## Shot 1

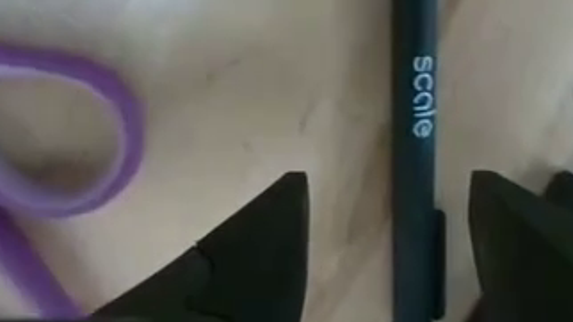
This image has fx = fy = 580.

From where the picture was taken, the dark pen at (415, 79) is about 12.2 centimeters away.
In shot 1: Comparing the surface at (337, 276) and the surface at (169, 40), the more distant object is the surface at (337, 276).
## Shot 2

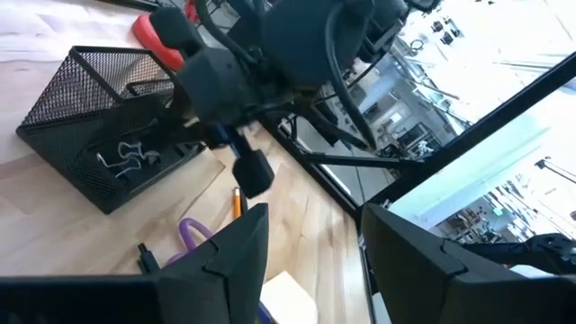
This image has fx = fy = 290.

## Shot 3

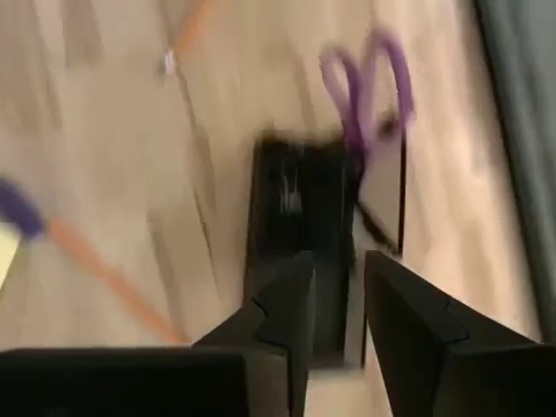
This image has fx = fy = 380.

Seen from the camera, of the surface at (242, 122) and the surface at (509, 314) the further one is the surface at (509, 314).
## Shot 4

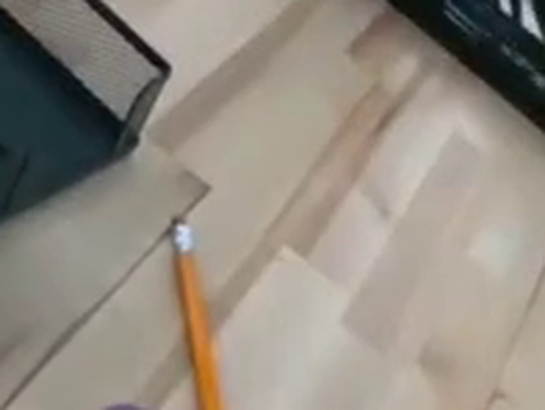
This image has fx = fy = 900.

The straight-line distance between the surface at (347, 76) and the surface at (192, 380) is 27.7 centimeters.
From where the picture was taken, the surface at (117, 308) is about 38.0 centimeters away.
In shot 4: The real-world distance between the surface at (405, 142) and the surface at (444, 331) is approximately 14.7 centimeters.
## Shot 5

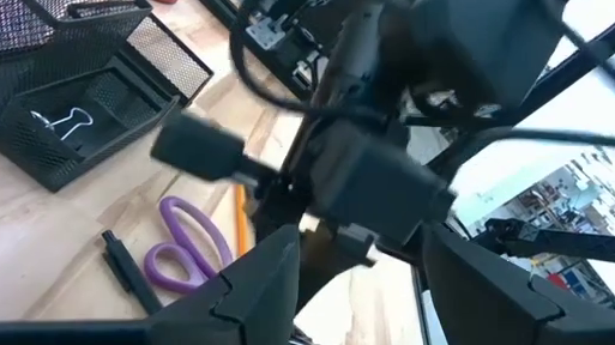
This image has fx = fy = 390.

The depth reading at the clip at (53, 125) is 27.9 centimeters.
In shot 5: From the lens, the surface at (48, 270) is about 22.4 centimeters away.
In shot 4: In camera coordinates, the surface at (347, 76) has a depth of 58.9 centimeters.
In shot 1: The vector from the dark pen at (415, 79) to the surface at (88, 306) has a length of 9.4 centimeters.
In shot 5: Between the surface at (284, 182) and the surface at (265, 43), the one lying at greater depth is the surface at (265, 43).
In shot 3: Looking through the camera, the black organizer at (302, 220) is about 35.5 centimeters away.
